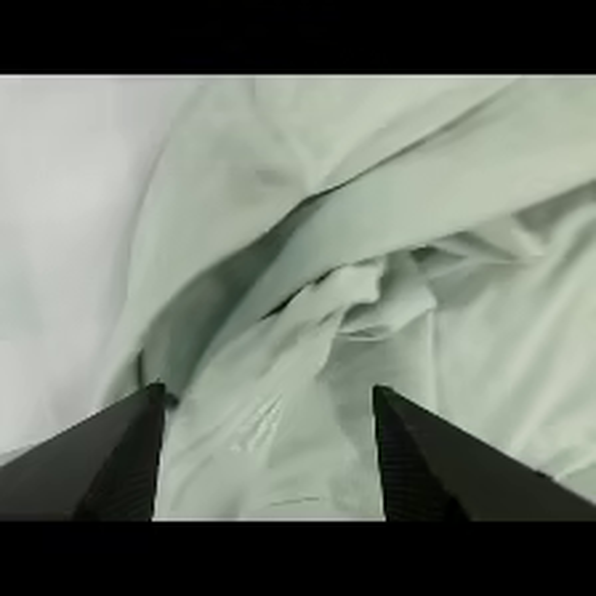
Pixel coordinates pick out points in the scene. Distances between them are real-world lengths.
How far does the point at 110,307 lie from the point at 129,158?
55 mm

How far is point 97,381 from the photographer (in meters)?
0.24

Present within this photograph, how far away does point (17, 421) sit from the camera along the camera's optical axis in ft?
0.77

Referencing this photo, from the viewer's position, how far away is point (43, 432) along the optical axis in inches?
9.37

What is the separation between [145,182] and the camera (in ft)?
0.76

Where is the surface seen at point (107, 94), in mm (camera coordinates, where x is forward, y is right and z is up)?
(219, -58, 74)

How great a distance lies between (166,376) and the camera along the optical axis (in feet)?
0.82

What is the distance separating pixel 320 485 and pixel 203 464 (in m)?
0.06

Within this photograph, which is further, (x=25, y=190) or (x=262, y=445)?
(x=262, y=445)

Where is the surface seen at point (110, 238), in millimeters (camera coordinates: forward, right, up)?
(231, -60, 25)

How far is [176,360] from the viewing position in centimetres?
25.0

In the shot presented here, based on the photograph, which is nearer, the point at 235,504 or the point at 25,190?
the point at 25,190

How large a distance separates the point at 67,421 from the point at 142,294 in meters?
0.06

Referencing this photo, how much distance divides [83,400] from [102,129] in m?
0.10

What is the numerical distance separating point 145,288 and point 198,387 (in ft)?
0.15

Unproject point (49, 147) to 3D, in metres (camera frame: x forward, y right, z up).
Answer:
(0.217, -0.077, 0.055)

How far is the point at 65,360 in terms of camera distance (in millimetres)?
235

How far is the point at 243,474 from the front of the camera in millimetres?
268

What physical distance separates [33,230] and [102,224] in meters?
0.02

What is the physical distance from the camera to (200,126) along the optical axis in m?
0.23
